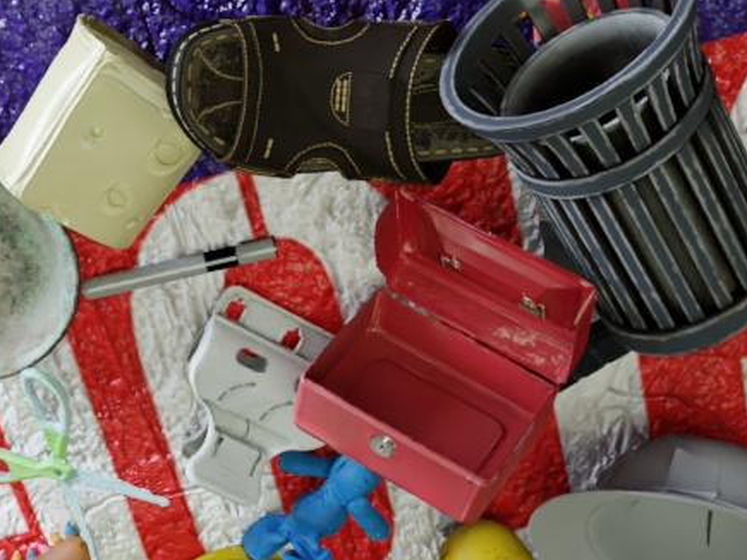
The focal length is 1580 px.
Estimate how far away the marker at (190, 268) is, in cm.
111.6
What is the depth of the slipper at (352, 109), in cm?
101.7
